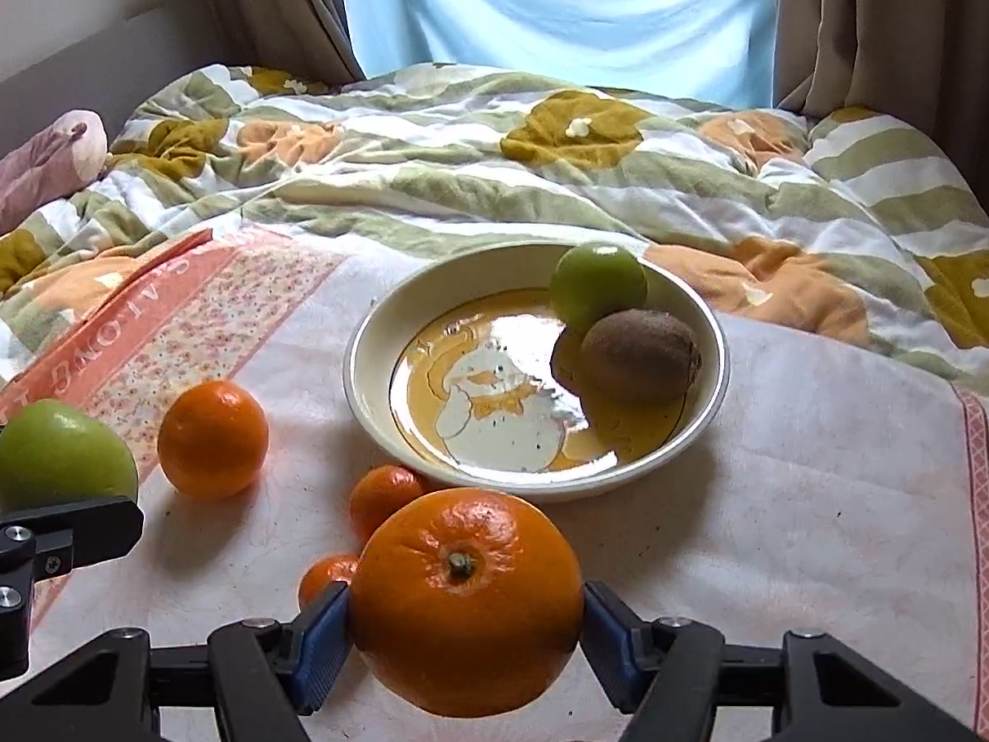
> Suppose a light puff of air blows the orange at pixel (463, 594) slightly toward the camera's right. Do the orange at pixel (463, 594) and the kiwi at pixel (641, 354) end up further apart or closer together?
closer together
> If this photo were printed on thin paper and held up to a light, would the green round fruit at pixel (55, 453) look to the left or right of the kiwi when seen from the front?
left
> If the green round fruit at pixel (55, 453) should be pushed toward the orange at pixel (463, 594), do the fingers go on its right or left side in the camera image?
left
